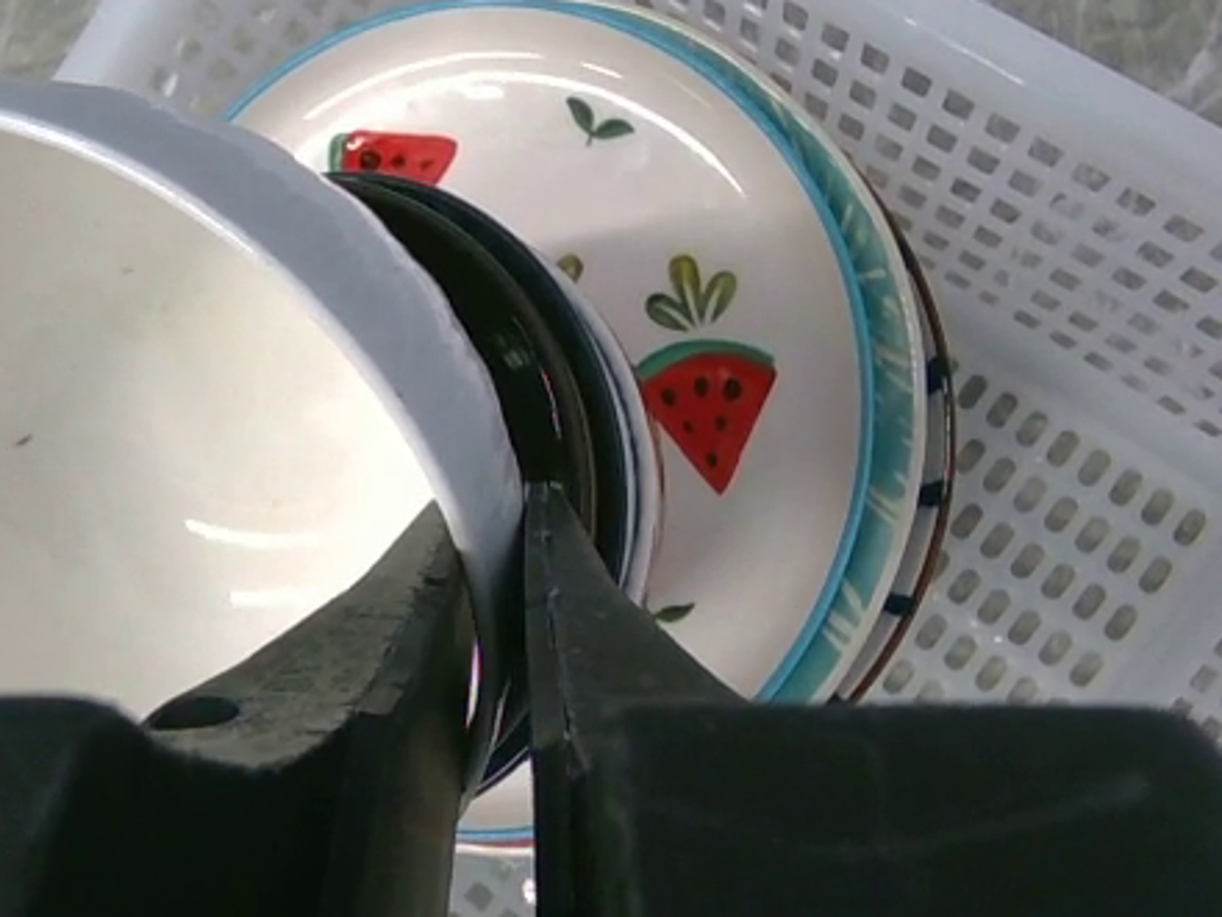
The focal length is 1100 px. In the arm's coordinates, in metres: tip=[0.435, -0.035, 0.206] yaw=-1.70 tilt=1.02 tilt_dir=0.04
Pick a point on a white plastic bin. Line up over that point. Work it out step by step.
White plastic bin: at (1178, 318)
Spot straight below the gripper: (695, 515)
Gap right in the picture ≈ 0.120 m
Gap up in the picture ≈ 0.044 m
Picture right, in the arm's axes = (cos(yaw), sin(yaw)) = (cos(-1.70), sin(-1.70)) = (-0.129, -0.992)
Picture up, in the arm's axes = (-sin(yaw), cos(yaw)) = (0.992, -0.129)
Move = gap right · picture right + gap up · picture up = 0.120 · (-0.129, -0.992) + 0.044 · (0.992, -0.129) = (0.028, -0.125) m
Goal = tip + move = (0.435, -0.035) + (0.028, -0.125) = (0.463, -0.160) m
Length of the move = √(0.028² + (-0.125)²) = 0.128 m
Lined up before the move (within 0.02 m)? 0.128 ≥ 0.02, so no
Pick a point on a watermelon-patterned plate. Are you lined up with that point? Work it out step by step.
Watermelon-patterned plate: at (642, 170)
Spot straight below the gripper: (695, 515)
Gap right in the picture ≈ 0.000 m
Gap up in the picture ≈ 0.083 m
Picture right, in the arm's axes = (cos(yaw), sin(yaw)) = (cos(-1.70), sin(-1.70)) = (-0.129, -0.992)
Picture up, in the arm's axes = (-sin(yaw), cos(yaw)) = (0.992, -0.129)
Move = gap right · picture right + gap up · picture up = 0.000 · (-0.129, -0.992) + 0.083 · (0.992, -0.129) = (0.082, -0.011) m
Goal = tip + move = (0.435, -0.035) + (0.082, -0.011) = (0.517, -0.046) m
Length of the move = √(0.082² + (-0.011)²) = 0.083 m
Lined up (within 0.02 m)? 0.083 ≥ 0.02, so no
